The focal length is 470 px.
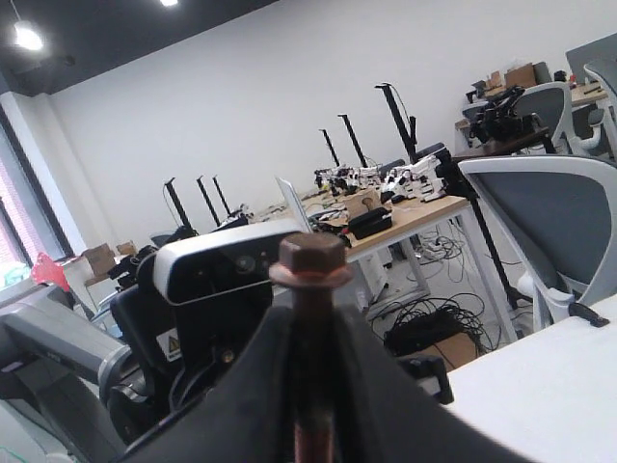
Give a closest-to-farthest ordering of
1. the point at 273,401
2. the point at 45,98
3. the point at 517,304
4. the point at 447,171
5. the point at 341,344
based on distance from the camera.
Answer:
the point at 273,401 → the point at 341,344 → the point at 447,171 → the point at 517,304 → the point at 45,98

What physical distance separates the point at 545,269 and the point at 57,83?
15.108 feet

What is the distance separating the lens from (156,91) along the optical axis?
458.6 cm

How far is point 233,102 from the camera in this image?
15.294 ft

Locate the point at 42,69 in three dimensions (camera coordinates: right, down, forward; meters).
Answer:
(-2.483, -1.297, 4.434)

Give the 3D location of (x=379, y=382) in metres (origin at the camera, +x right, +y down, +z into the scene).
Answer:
(0.012, 0.030, 0.081)

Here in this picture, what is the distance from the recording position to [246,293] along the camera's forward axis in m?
0.221

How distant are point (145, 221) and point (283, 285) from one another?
195.23 inches

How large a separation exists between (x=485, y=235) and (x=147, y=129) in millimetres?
3462

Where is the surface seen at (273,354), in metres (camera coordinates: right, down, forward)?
(-0.007, 0.028, 0.091)

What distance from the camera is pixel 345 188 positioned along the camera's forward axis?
3519 mm

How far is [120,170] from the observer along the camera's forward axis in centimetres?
468.9

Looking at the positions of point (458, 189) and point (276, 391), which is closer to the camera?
point (276, 391)

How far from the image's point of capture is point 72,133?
15.103 feet

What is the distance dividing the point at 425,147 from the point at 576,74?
1463mm

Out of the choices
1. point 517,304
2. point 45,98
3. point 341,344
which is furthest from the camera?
point 45,98

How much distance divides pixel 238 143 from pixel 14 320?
4359mm

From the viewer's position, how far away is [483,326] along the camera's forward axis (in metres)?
2.294

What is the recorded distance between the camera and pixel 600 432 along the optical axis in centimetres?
53.1

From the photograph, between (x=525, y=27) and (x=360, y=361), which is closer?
(x=360, y=361)

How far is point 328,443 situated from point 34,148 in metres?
4.795

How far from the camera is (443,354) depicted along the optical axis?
6.427 ft
